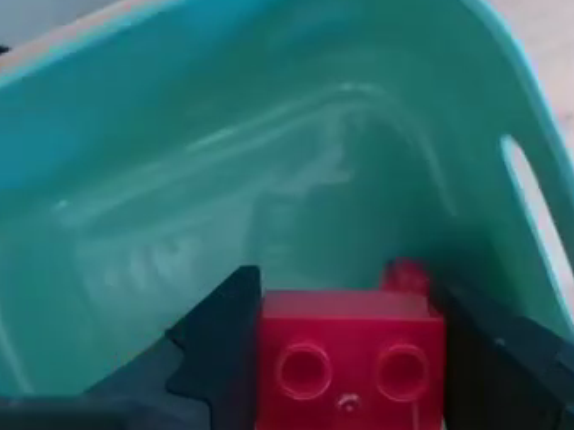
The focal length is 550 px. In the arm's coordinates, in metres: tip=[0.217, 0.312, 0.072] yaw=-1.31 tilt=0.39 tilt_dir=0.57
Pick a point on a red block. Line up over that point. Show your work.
Red block: at (343, 398)
Going straight down, the gripper lands at: (349, 296)
Error right in the picture ≈ 0.000 m
Error up in the picture ≈ -0.013 m
Picture right, in the arm's axes = (cos(yaw), sin(yaw)) = (cos(-1.31), sin(-1.31)) = (0.258, -0.966)
Picture up, in the arm's axes = (-sin(yaw), cos(yaw)) = (0.966, 0.258)
Move = error right × picture right + error up × picture up = 0.000 × (0.258, -0.966) + (-0.013) × (0.966, 0.258) = (-0.013, -0.003) m
New position = tip + move = (0.217, 0.312) + (-0.013, -0.003) = (0.204, 0.309) m
Length of the move = √((-0.013)² + (-0.003)²) = 0.013 m
Lined up to begin with (within 0.02 m)? 0.013 < 0.02, so yes
